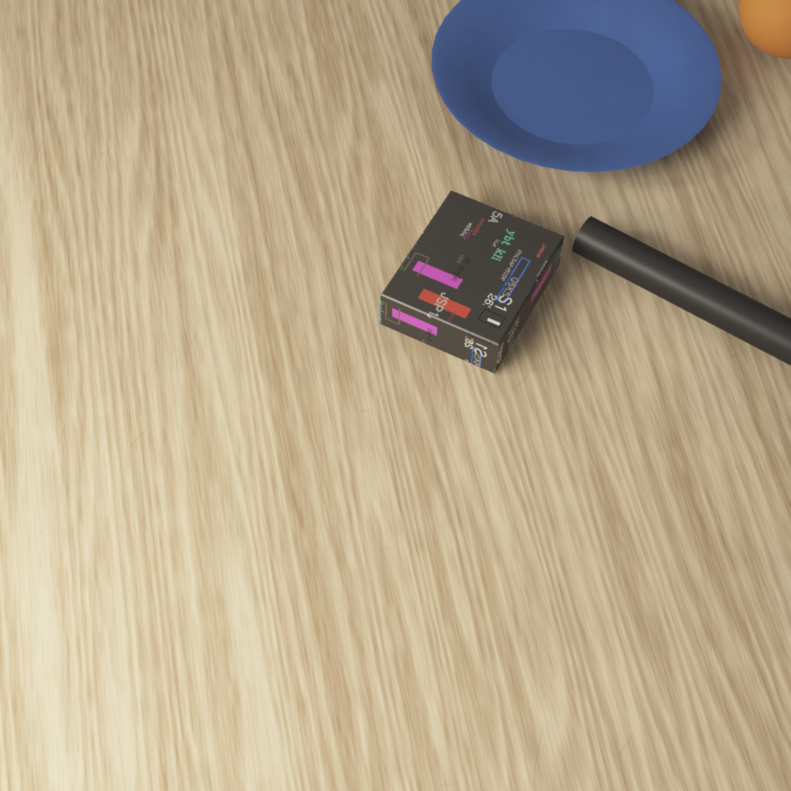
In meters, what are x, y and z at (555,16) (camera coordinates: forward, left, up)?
(1.014, -0.111, 0.264)

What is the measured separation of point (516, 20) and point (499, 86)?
0.202ft

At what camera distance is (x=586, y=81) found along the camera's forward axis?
98.4 centimetres

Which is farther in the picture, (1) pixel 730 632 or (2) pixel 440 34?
(2) pixel 440 34

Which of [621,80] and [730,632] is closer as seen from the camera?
[730,632]

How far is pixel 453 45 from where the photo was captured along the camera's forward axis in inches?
38.61

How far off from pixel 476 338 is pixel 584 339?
0.075m

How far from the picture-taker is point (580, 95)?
0.976 meters

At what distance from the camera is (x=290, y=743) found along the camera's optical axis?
72.6cm

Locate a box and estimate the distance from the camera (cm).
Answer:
(471, 281), 85.4 cm

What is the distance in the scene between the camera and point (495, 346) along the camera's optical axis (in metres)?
0.831

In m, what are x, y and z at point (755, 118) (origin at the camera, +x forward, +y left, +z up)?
(0.974, -0.240, 0.185)

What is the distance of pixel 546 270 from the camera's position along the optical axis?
2.845 ft

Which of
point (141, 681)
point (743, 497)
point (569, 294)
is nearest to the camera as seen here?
point (141, 681)

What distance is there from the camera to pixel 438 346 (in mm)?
858

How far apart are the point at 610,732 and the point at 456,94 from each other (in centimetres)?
43.4

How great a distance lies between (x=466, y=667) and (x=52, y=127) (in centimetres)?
45.8

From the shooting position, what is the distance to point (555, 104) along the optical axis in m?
0.971
